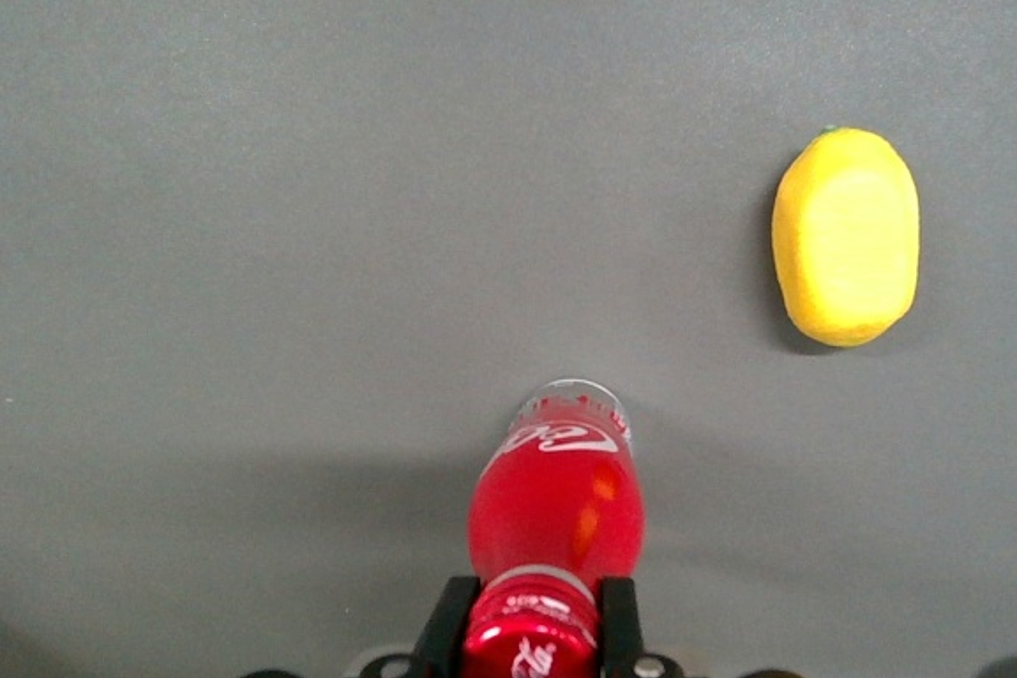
If a flashlight at the small slim red coke bottle at (555,521) were aimed straight at the yellow lemon, which way across the photo would its beam point, right or left?
=> Right.
If you stood behind the lens, would the small slim red coke bottle at (555,521) be on your right compared to the yellow lemon?
=> No.
Suppose a laser rangefinder on the camera measures both. Which reflection returns later, the yellow lemon or the small slim red coke bottle at (555,521)?
=> The yellow lemon.
Moving straight from the camera at a steady speed, which of the small slim red coke bottle at (555,521) or the yellow lemon would be reached sooner?
=> The small slim red coke bottle.
